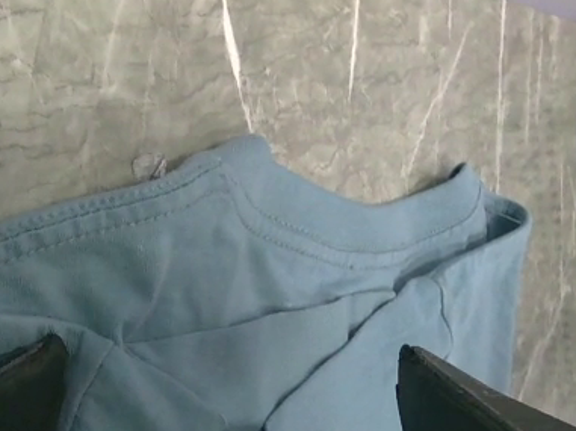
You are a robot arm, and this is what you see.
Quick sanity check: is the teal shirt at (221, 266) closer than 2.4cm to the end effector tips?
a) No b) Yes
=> a) No
